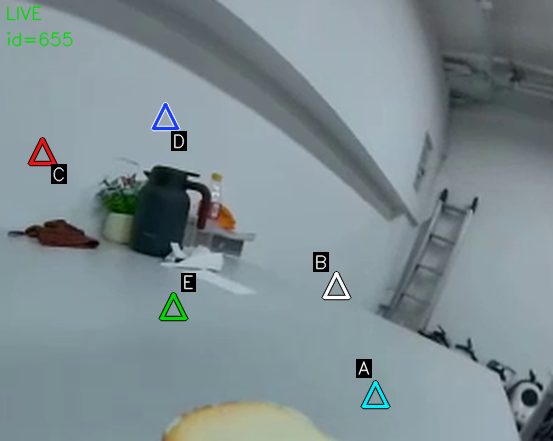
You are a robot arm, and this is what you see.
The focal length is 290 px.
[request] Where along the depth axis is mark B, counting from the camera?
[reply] Mark B sits about 2212 mm away.
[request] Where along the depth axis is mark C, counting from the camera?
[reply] Approximately 613 mm.
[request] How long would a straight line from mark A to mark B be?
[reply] approx 1981 mm
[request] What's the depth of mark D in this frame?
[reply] That's 892 mm.
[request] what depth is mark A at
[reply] I'd estimate 281 mm.
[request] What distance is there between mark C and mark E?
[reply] About 576 mm.
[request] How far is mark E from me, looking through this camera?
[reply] 366 mm from the camera.
